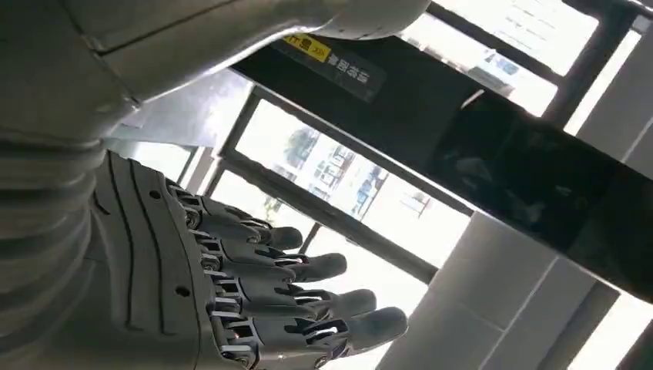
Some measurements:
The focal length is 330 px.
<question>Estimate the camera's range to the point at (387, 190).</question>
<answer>Looks like 292 cm.</answer>
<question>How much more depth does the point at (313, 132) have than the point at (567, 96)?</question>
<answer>Just about 63 cm.</answer>
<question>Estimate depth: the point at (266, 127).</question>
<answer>It's about 295 cm away.</answer>
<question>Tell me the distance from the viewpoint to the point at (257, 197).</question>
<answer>Approximately 301 cm.</answer>
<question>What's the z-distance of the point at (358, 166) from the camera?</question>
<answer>That's 292 cm.</answer>
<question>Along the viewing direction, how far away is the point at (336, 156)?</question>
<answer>Around 293 cm.</answer>
